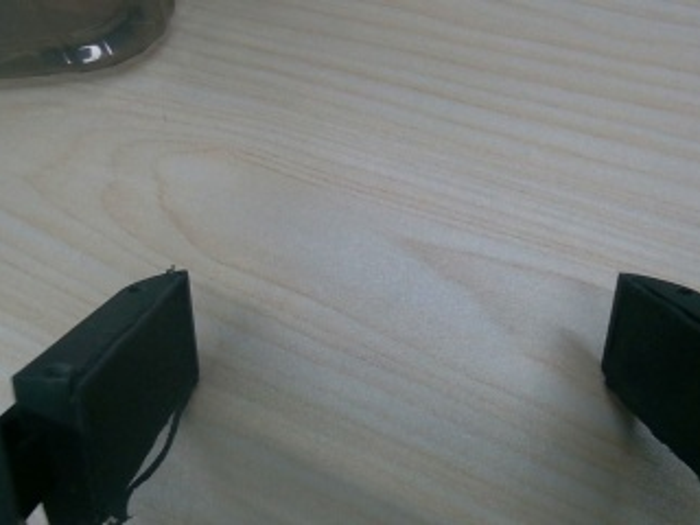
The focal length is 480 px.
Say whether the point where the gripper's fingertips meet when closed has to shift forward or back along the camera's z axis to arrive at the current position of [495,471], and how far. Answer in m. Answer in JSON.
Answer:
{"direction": "back", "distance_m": 0.018}

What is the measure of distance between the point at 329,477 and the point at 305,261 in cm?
4.9

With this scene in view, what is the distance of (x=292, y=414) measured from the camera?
0.100m

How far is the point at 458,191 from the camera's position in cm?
12.5

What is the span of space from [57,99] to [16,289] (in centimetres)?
6.3

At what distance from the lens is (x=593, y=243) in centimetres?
11.7

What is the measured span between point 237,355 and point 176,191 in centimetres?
5.0

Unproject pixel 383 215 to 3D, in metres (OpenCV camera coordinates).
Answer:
(0.009, -0.012, 0.122)

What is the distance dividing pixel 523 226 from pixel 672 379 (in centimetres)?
5.5

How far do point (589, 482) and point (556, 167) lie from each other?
79 mm

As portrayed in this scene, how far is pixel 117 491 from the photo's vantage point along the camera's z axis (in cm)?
6.3

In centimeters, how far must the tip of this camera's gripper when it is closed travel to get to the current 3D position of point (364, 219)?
2.1

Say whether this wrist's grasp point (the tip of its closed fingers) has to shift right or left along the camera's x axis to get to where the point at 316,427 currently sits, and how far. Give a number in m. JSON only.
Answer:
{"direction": "left", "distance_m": 0.017}

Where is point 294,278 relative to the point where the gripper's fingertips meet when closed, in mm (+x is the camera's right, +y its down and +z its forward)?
(-24, -3, 2)

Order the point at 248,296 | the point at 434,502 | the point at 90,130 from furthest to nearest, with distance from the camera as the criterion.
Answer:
1. the point at 90,130
2. the point at 248,296
3. the point at 434,502

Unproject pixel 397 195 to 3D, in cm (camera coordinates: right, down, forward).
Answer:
(1.2, -1.8, 12.5)

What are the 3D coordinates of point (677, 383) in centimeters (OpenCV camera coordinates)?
(5.0, 1.9, 7.2)

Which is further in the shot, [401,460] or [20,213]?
[20,213]

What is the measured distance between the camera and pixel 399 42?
0.152 meters

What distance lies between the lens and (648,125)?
0.441 feet

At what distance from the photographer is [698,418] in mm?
68

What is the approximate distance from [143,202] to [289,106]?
50 millimetres

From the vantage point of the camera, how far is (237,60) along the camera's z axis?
0.150m

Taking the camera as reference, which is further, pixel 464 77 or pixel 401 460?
pixel 464 77

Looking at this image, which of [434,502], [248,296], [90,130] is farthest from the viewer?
[90,130]

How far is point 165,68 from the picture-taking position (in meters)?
0.149

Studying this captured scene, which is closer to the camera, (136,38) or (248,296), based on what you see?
(248,296)
